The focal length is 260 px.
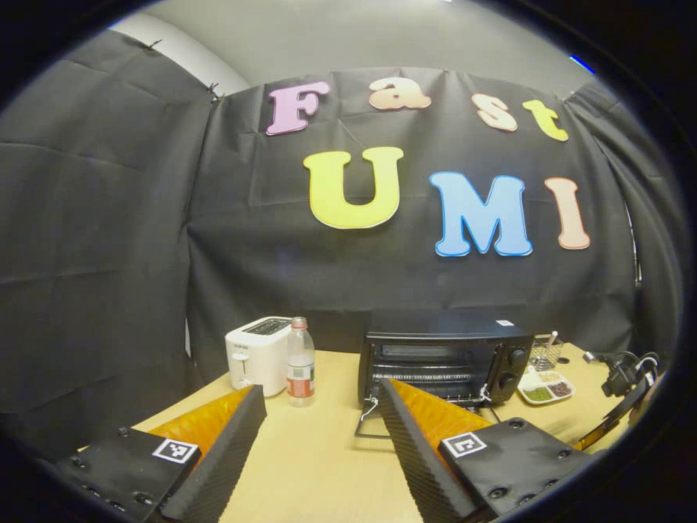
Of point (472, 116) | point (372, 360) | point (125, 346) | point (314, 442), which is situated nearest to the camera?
point (314, 442)

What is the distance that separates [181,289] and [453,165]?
1157 mm

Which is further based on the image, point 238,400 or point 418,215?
point 418,215

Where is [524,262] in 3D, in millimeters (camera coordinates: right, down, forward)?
(640, -7, 746)

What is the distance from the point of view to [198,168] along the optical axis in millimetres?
895

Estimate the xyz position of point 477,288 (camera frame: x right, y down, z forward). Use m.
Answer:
(0.448, 0.096, 0.778)

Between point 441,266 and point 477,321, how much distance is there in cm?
30.9

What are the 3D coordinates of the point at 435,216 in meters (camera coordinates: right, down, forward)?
(0.300, -0.176, 0.810)

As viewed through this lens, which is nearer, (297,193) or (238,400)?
(238,400)

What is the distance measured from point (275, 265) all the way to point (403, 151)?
67.6 centimetres

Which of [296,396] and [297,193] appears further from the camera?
[297,193]

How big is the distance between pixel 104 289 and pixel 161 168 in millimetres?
569

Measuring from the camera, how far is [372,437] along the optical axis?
0.334 m

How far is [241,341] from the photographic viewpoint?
0.493m

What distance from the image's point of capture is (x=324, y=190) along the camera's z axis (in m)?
0.855

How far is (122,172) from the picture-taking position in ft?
1.822

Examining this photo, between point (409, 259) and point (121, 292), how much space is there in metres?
0.974

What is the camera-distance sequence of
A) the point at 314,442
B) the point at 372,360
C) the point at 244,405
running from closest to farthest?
the point at 244,405, the point at 314,442, the point at 372,360

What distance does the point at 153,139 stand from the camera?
2.188 feet

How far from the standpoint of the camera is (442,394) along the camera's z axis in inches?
18.60

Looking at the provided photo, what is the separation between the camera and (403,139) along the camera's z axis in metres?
0.854

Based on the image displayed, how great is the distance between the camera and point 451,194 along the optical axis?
80.1cm

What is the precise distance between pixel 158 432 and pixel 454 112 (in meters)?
1.245
